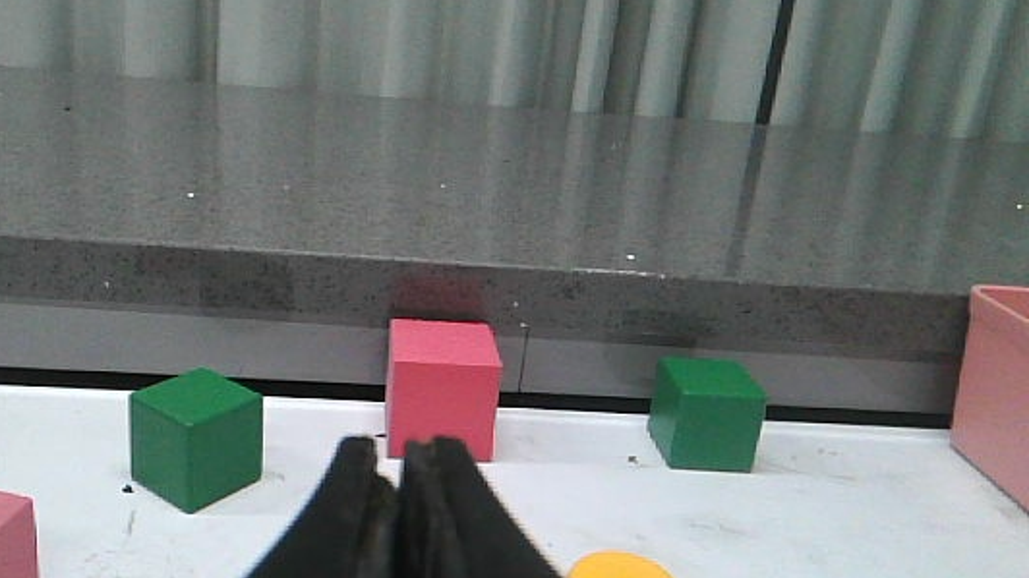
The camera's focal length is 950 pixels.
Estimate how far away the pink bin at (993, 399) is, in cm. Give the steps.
Real size ≈ 11.3 cm
Opposite edges: (990, 287), (990, 478)
Size in the image = 478 - 287 = 191 px
Depth = focal length × real size / size in the image = 950 × 11.3 / 191 = 56.2 cm
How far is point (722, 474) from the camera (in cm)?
54.3
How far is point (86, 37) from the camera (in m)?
1.145
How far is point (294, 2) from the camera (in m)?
1.140
